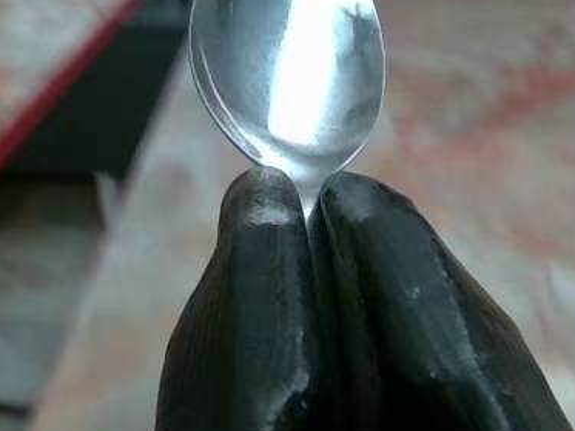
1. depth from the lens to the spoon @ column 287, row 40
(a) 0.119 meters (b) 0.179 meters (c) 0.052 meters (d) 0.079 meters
a
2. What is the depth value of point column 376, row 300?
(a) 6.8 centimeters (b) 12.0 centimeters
a
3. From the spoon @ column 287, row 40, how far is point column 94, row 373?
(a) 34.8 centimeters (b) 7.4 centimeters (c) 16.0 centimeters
c
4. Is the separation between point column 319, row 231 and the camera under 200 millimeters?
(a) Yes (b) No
a
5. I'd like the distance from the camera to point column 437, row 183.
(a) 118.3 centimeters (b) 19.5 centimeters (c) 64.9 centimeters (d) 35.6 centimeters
d
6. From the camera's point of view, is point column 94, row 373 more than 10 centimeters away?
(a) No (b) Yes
b
